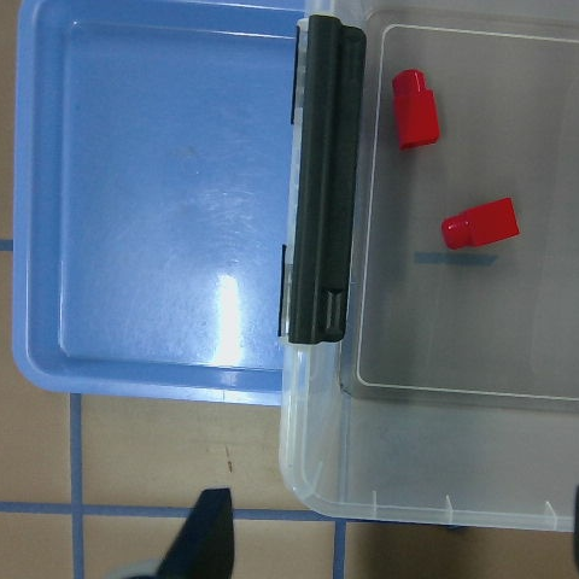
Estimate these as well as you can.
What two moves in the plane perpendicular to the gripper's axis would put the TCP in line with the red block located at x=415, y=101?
The gripper should go 2.8 cm to the right and 17.7 cm up.
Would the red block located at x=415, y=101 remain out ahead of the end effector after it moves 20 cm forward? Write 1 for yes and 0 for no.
1
